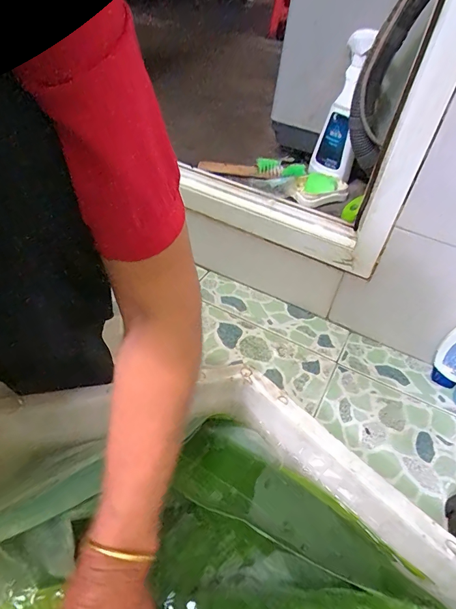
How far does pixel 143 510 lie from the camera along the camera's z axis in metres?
0.302

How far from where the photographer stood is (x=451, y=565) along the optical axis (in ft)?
1.078

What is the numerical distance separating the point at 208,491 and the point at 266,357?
277 millimetres

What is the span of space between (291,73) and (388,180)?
0.471 m

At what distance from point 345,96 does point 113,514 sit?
74.0 centimetres

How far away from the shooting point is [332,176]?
758mm

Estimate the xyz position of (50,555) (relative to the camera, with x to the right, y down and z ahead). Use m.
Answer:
(-0.168, 0.238, 0.356)

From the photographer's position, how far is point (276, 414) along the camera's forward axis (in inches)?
16.84

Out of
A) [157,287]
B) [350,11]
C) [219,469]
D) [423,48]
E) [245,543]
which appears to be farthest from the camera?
[350,11]

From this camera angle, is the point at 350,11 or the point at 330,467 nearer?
the point at 330,467

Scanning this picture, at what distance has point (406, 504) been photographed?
0.356 m

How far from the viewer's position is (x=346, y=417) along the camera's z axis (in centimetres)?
55.9

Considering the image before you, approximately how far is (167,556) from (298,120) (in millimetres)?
838

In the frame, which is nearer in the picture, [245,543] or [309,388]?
[245,543]

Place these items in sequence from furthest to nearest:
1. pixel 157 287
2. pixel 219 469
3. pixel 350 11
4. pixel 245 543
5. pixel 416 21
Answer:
pixel 350 11
pixel 416 21
pixel 219 469
pixel 245 543
pixel 157 287

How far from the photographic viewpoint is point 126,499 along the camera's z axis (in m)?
0.298

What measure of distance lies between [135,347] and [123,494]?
0.382 feet

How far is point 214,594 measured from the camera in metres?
0.332

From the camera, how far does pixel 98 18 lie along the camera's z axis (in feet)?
0.593

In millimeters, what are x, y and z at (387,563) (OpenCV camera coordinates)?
(154, 249, 362)

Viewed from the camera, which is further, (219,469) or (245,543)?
(219,469)

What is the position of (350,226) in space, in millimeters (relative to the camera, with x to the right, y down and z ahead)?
(209, -132, 637)

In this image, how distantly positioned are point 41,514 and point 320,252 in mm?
524
